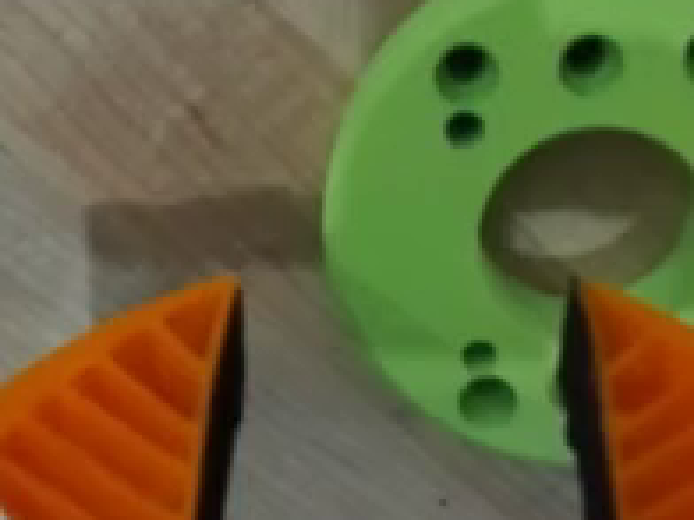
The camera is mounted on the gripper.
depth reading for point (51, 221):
23.0 cm
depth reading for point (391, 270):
20.3 cm
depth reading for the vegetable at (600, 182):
21.9 cm
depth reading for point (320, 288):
23.3 cm
